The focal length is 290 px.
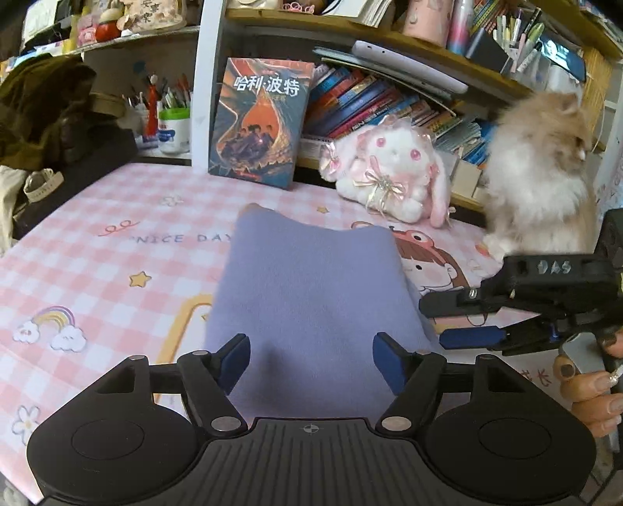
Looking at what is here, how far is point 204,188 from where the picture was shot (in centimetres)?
46.5

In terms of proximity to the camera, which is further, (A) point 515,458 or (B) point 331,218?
(B) point 331,218

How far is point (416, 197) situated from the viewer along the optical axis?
18.09 inches

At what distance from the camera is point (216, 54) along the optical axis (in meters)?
0.401

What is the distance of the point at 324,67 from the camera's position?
48.3cm

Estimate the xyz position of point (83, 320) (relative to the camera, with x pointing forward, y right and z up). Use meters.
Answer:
(0.215, -0.221, -0.050)

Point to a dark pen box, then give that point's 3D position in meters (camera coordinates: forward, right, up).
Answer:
(490, 51), at (0.347, 0.331, 0.404)

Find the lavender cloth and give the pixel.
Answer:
(311,295)

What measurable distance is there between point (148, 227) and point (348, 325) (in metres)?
0.307

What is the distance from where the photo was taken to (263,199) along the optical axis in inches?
18.24

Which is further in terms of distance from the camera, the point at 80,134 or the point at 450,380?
the point at 80,134

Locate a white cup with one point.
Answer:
(174,130)

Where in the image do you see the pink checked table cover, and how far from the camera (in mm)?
[97, 272], 267 mm

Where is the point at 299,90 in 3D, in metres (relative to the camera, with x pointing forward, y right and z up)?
(0.424, -0.022, 0.299)

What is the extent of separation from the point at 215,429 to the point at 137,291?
25.7 cm

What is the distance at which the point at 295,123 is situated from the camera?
0.448 metres

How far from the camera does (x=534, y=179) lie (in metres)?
0.324

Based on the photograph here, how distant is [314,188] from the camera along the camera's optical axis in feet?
1.733

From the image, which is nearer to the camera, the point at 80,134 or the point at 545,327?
the point at 545,327

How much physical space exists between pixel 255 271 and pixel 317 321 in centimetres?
7.3

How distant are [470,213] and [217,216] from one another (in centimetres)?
51.1
